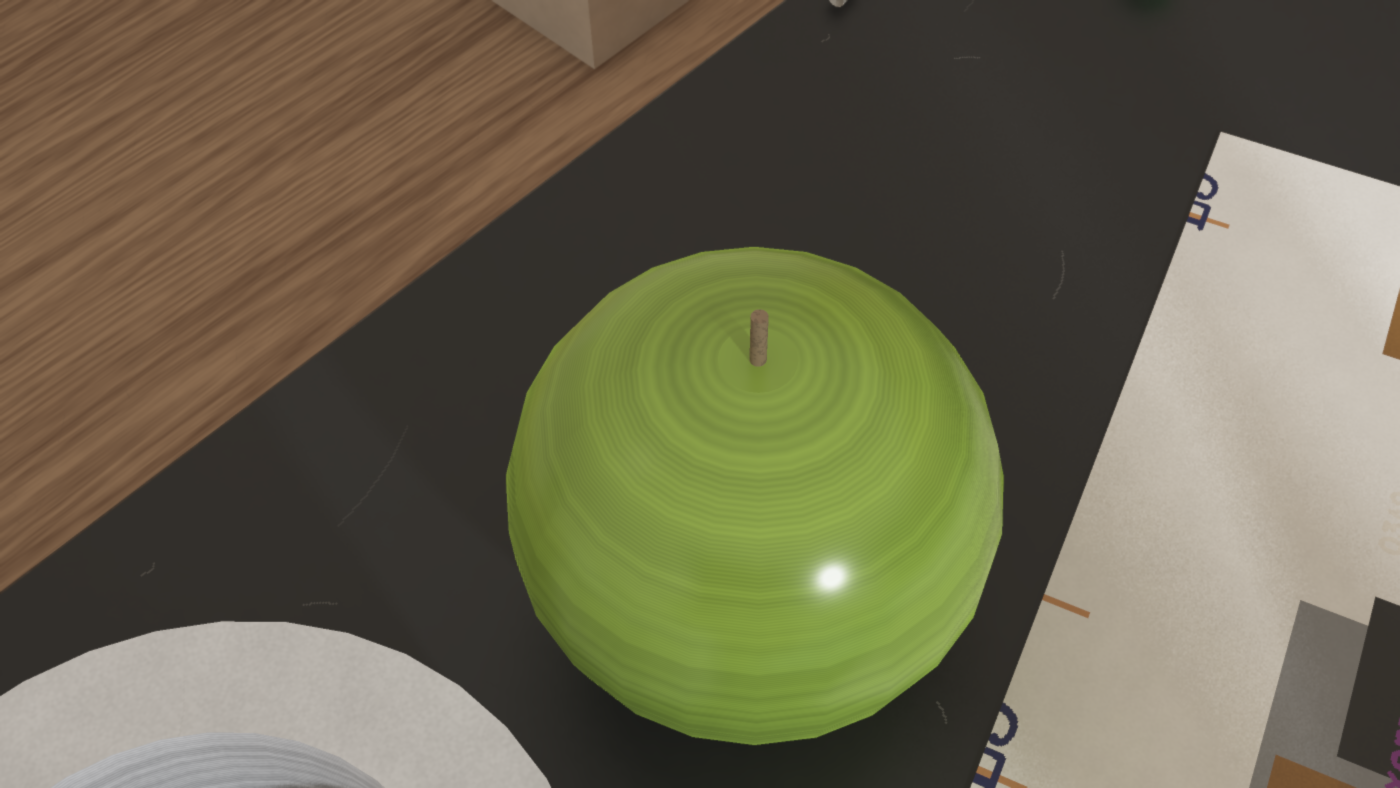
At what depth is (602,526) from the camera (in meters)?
0.209

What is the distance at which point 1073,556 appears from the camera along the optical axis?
0.276m

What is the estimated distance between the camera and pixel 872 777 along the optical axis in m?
0.253

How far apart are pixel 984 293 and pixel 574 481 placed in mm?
131

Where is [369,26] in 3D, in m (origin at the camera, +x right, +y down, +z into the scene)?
(-0.385, -0.428, 1.708)

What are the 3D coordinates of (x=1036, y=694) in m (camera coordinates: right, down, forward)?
(0.060, 0.053, 0.260)

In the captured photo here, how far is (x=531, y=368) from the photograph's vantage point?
11.91 inches

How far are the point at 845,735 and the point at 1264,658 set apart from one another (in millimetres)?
77

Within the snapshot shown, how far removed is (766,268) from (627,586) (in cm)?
5.4

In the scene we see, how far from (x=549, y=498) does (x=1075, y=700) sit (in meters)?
0.106

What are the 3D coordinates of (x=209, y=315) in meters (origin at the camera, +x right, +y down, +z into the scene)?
(-0.491, -0.079, 1.469)

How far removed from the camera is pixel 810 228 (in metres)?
0.323

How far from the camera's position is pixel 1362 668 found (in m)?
0.262

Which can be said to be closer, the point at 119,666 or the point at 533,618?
the point at 119,666

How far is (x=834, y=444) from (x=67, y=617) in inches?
6.11

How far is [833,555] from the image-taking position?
204 millimetres

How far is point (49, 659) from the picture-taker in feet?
0.876

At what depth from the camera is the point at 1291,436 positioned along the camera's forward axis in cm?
29.0

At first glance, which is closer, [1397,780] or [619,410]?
[619,410]
